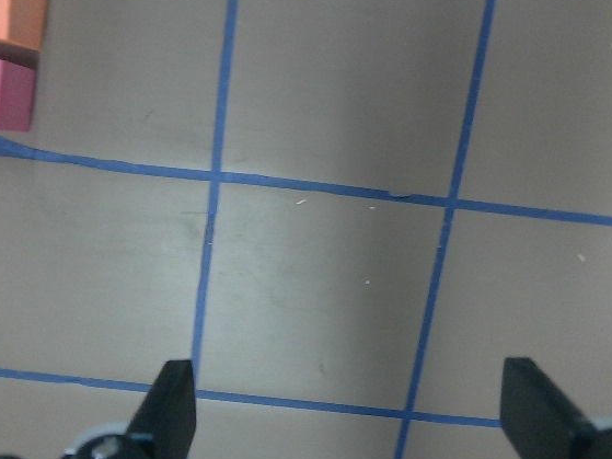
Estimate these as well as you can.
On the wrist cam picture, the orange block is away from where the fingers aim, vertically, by 171 mm up.
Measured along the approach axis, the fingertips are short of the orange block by 295 mm.
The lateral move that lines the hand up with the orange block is 268 mm to the left.
